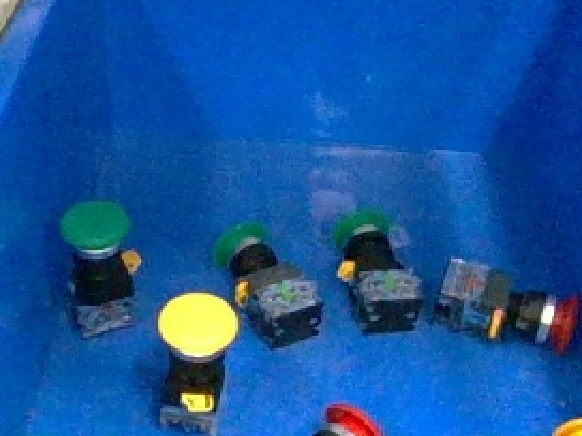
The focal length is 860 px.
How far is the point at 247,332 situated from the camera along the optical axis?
1.759ft

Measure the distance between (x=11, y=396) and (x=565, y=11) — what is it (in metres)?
0.45

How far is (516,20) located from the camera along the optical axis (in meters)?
0.66

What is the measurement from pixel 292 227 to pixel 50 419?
237 mm

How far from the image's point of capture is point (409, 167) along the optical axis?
0.70 metres

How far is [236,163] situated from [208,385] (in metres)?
0.27

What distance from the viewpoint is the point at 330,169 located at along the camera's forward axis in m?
0.69

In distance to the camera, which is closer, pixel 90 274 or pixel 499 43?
pixel 90 274

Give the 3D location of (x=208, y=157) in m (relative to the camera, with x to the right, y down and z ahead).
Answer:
(-0.067, -0.048, 0.687)

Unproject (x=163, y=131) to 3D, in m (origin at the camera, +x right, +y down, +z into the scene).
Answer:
(-0.105, -0.071, 0.699)

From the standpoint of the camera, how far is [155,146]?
69.1cm

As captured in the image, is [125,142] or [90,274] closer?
[90,274]

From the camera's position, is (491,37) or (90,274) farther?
(491,37)

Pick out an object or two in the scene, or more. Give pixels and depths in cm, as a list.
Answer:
- yellow button [195, 325]: 43.0 cm

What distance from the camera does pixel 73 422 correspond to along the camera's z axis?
0.46 metres

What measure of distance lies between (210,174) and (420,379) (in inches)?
9.56

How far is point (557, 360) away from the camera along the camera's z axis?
21.28 inches

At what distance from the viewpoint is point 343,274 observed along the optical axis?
560mm
